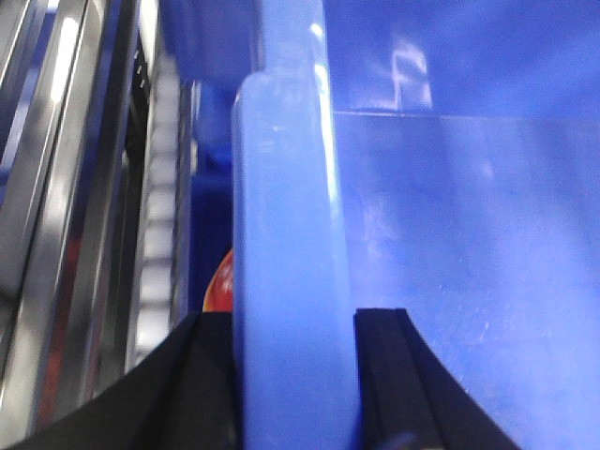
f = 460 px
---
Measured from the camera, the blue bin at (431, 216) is 29 centimetres away.
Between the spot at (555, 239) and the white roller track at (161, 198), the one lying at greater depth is the white roller track at (161, 198).
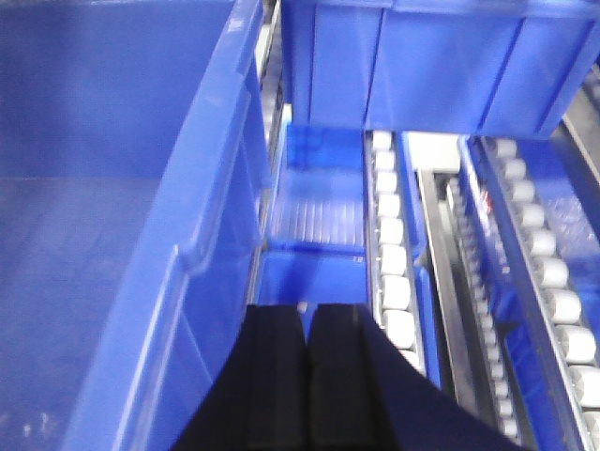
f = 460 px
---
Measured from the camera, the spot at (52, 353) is 32 centimetres away.
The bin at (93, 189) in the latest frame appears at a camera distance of 42 centimetres.
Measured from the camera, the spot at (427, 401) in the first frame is 8 centimetres away.
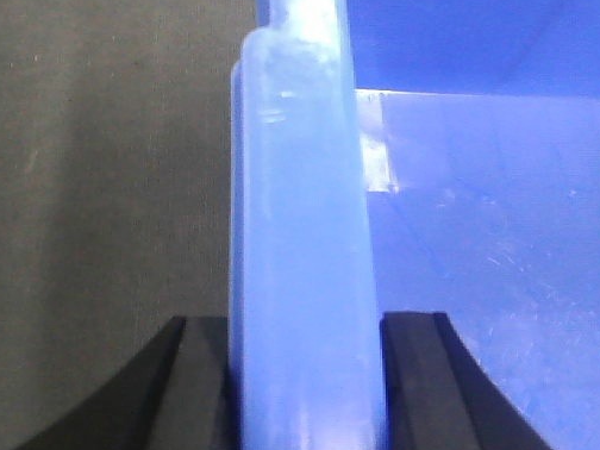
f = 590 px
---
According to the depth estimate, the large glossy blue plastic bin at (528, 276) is 30 centimetres from the camera.
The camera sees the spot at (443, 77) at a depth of 31 centimetres.
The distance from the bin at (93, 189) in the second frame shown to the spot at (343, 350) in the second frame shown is 38 centimetres.
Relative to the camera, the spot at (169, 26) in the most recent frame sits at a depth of 57 centimetres.
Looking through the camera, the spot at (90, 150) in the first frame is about 42 centimetres away.
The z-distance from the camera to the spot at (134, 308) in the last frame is 44 centimetres.
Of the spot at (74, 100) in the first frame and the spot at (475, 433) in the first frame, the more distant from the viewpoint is the spot at (74, 100) in the first frame.
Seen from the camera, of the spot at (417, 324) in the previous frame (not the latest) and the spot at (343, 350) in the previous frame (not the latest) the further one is the spot at (417, 324) in the previous frame (not the latest).
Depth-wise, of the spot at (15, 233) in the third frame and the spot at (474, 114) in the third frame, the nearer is the spot at (474, 114) in the third frame.
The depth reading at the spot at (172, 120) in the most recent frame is 52 centimetres.
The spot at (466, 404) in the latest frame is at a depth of 8 centimetres.
